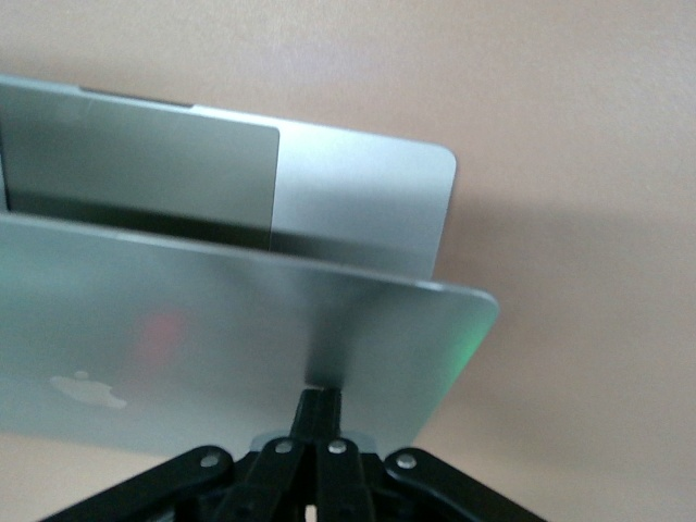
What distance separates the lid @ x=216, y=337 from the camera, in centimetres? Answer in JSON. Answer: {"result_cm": 14.5}
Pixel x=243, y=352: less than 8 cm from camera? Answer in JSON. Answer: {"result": false}
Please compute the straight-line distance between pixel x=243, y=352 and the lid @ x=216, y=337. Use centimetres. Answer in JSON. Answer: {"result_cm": 1.1}
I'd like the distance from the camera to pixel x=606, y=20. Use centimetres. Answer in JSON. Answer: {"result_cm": 18.4}
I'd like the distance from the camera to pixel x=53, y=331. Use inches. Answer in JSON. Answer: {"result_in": 5.9}
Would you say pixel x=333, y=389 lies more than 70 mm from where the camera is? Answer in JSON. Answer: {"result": true}
